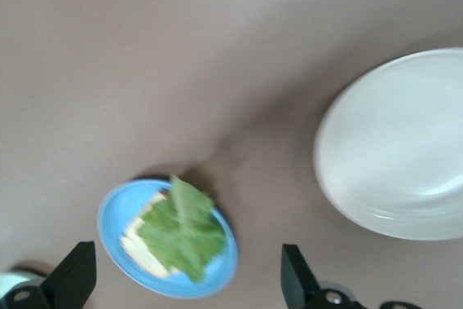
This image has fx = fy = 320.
In the real world, how wide is the leaf at pixel [180, 231] in inches? -> 4.2 inches
What distance is there between the leaf at pixel [180, 231] and the plate at pixel [392, 147] in inches? -> 10.2 inches
Compare the plate at pixel [392, 147] with the leaf at pixel [180, 231]: which one is closer to the camera? -> the plate
